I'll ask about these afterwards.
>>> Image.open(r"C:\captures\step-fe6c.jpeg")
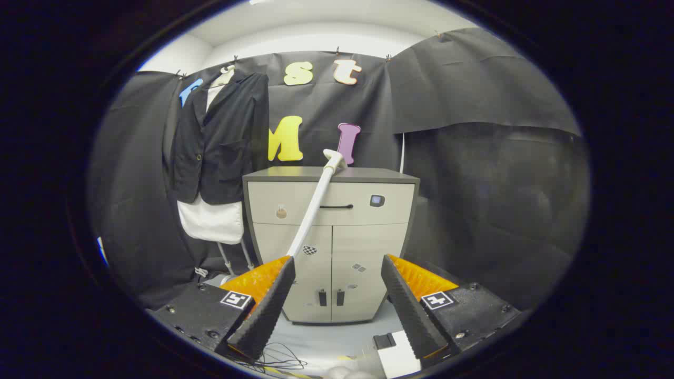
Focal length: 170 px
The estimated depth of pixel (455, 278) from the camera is 65 cm.
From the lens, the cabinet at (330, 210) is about 49 cm away.
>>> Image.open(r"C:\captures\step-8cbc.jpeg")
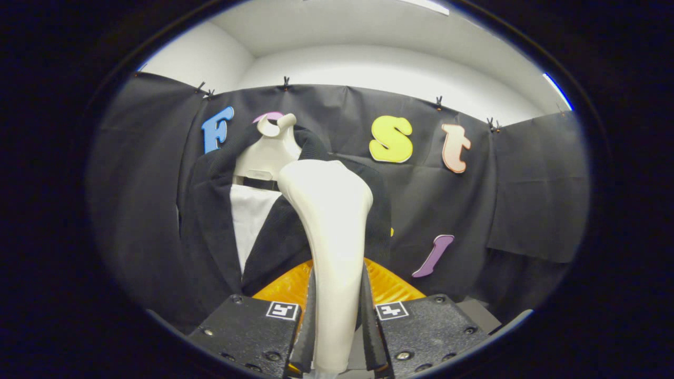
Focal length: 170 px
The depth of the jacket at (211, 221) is 21 cm.
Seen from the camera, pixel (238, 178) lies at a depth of 24 cm.
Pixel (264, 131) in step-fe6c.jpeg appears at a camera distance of 55 cm.
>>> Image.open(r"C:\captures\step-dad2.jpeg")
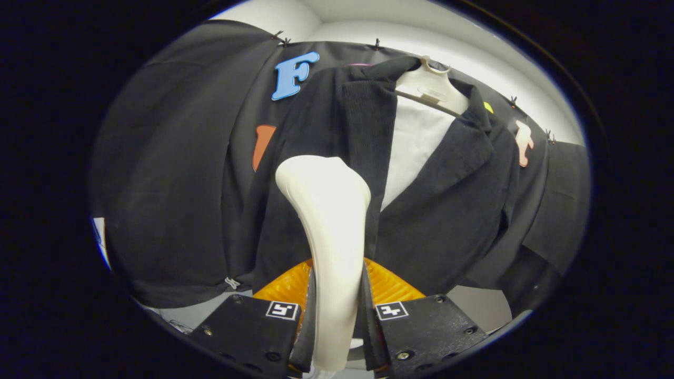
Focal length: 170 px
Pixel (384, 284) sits 10 cm from the camera.
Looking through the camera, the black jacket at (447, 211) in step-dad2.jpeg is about 18 cm away.
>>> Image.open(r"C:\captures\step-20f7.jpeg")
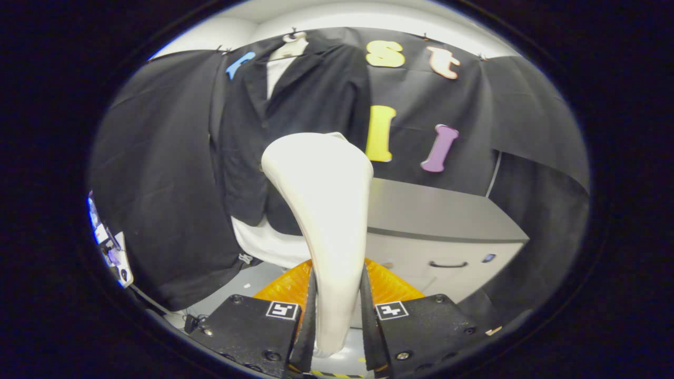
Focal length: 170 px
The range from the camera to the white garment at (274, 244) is 47 cm.
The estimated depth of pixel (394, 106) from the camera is 66 cm.
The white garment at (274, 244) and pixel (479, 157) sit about 105 cm from each other.
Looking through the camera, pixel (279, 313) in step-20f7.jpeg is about 6 cm away.
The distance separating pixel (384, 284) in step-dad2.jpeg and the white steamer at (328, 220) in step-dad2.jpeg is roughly 6 cm.
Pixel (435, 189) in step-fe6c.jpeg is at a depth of 80 cm.
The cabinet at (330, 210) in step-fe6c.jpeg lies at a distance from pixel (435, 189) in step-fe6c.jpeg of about 61 cm.
